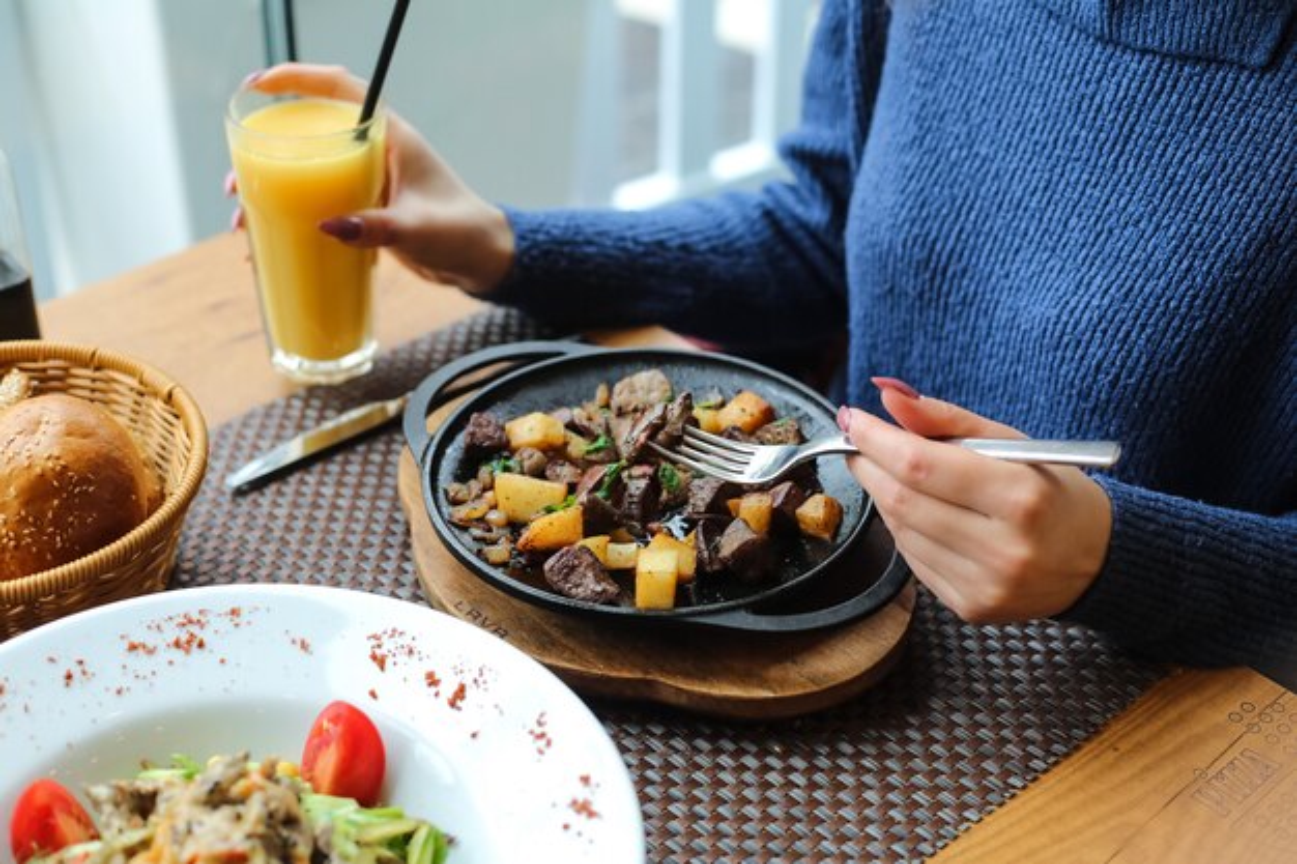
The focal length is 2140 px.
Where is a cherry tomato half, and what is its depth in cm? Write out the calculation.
Pixel: (344, 755)
Edges: (330, 703), (363, 804)
Size in the image = √((363 − 330)² + (804 − 703)²) = 106 px
Real size ≈ 3.9 cm
Distance from the camera = focal length × real size ÷ size in the image = 2140 × 3.9 ÷ 106 = 78.7 cm
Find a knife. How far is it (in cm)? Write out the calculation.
Pixel: (315, 442)
Edges: (226, 485), (409, 398)
Size in the image = √((409 − 226)² + (485 − 398)²) = 203 px
Real size ≈ 9.5 cm
Distance from the camera = focal length × real size ÷ size in the image = 2140 × 9.5 ÷ 203 = 100.1 cm
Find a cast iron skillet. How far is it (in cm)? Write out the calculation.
Pixel: (579, 384)
Edges: (417, 388), (906, 574)
Size in the image = √((906 − 417)² + (574 − 388)²) = 523 px
Real size ≈ 24.2 cm
Distance from the camera = focal length × real size ÷ size in the image = 2140 × 24.2 ÷ 523 = 99.0 cm
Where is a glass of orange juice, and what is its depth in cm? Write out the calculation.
Pixel: (286, 222)
Edges: (293, 96), (326, 382)
Size in the image = √((326 − 293)² + (382 − 96)²) = 288 px
Real size ≈ 14.3 cm
Distance from the camera = focal length × real size ÷ size in the image = 2140 × 14.3 ÷ 288 = 106.3 cm
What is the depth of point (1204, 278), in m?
0.946
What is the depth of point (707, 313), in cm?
115.1
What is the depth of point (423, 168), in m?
1.091
